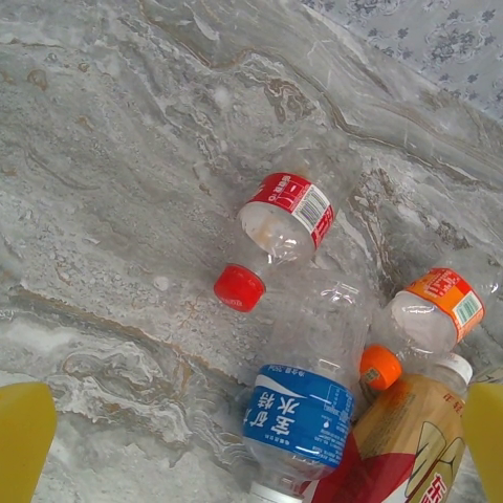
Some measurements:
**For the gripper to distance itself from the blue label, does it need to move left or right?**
Left.

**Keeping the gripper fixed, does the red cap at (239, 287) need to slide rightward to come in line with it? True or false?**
True.

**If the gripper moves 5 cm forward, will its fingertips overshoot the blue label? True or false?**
False.

